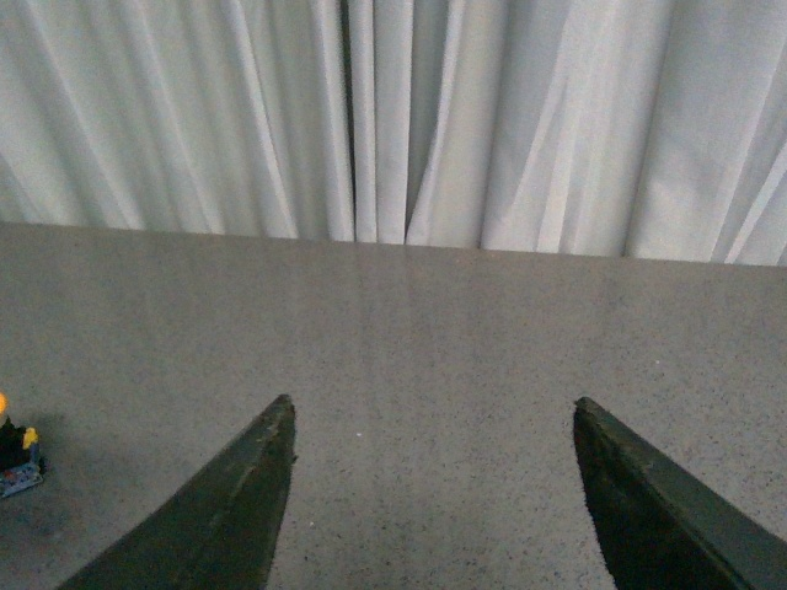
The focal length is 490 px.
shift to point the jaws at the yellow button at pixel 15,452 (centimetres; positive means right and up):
-27.9, -19.8
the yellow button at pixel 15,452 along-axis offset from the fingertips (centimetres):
16.9
